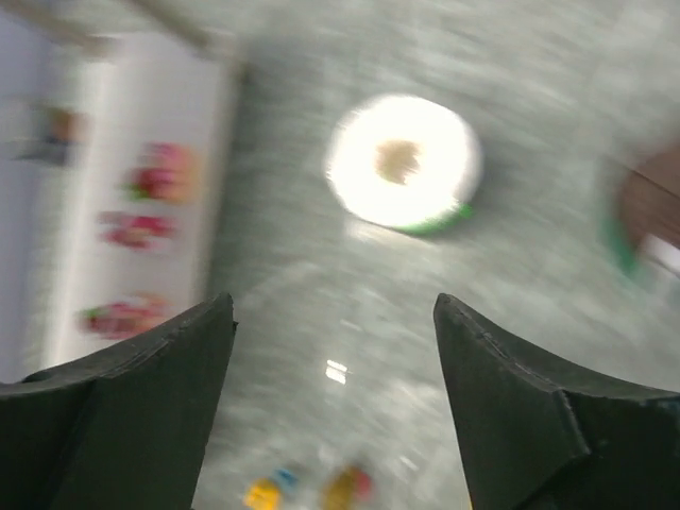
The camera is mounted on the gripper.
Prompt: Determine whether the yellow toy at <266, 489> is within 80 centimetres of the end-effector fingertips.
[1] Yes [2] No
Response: 1

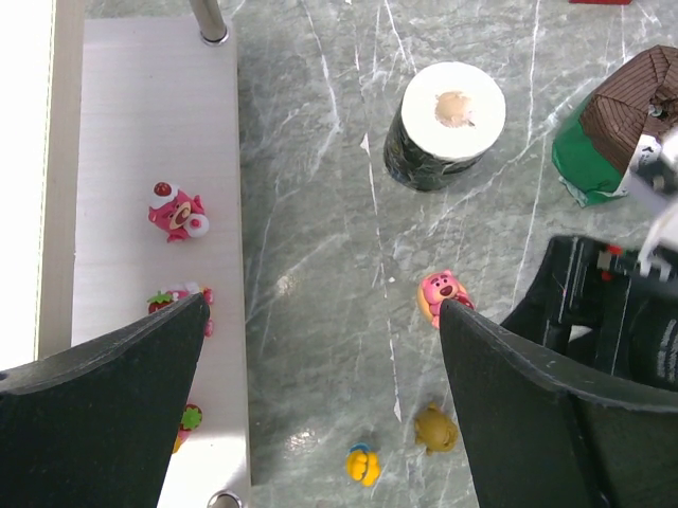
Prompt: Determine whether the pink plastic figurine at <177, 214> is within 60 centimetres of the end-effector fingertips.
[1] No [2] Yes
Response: 2

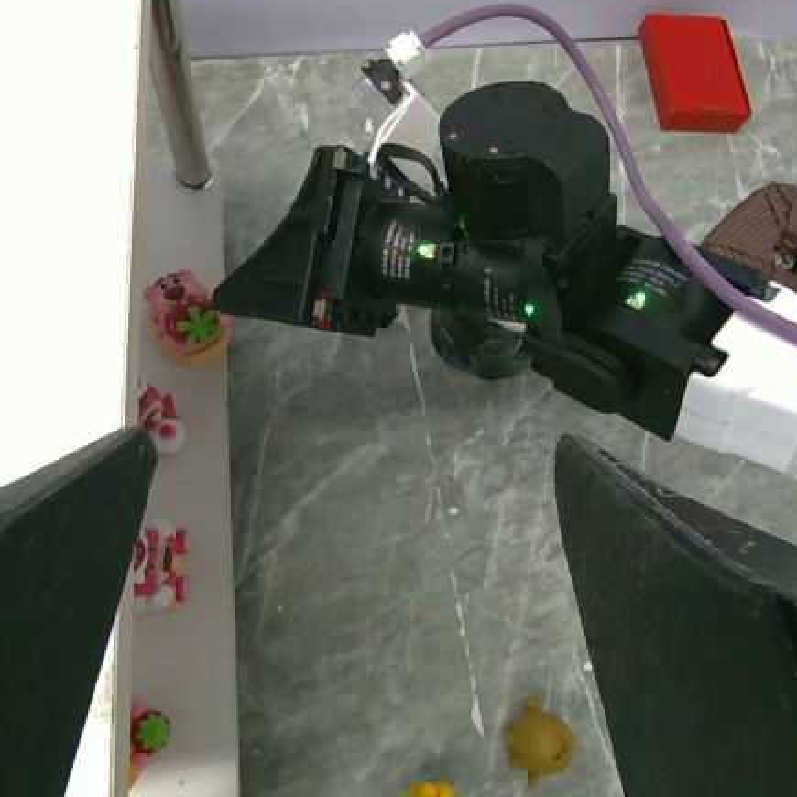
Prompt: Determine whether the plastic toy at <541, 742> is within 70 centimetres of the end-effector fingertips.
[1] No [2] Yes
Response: 2

